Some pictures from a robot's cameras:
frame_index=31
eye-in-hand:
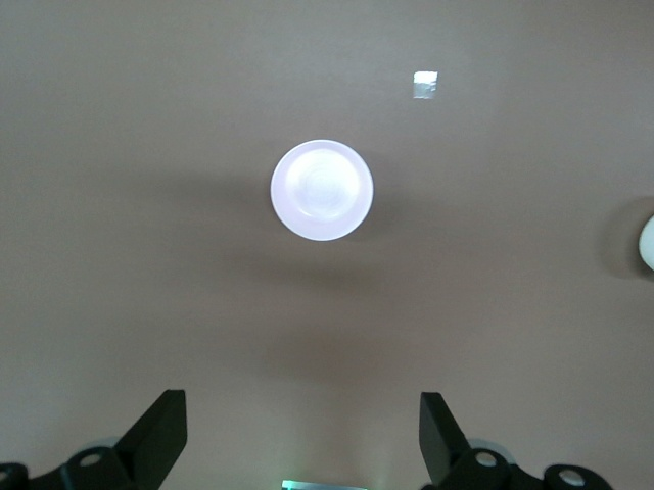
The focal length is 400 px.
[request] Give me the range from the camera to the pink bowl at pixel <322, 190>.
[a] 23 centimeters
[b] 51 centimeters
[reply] [b]
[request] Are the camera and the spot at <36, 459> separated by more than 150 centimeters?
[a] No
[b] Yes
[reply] [a]
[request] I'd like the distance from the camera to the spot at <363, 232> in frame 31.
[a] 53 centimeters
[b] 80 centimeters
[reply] [a]
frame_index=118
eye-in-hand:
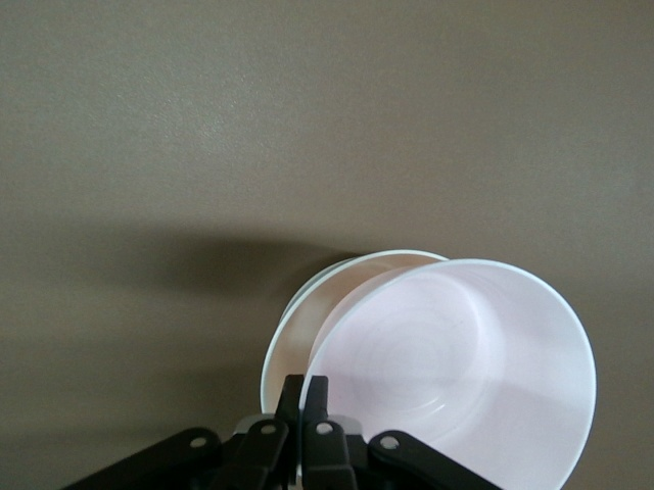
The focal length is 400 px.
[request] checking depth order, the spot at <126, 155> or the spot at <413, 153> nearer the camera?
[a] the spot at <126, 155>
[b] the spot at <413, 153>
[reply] [a]
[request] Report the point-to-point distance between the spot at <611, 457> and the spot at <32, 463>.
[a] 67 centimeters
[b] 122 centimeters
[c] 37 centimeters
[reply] [c]
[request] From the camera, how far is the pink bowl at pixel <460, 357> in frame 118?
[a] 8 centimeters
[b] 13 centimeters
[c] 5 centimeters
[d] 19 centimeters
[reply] [d]
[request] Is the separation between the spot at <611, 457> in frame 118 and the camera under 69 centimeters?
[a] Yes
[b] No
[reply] [a]
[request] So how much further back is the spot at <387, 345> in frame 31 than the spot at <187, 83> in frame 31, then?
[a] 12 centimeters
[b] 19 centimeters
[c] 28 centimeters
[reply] [a]
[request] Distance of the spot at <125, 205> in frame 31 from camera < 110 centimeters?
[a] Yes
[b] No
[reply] [a]
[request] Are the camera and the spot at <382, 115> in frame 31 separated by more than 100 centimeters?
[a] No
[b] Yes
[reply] [a]
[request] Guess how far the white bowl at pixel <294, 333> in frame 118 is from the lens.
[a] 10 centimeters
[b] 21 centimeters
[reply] [b]
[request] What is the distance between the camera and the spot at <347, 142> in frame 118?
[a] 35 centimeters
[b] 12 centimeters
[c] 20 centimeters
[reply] [c]
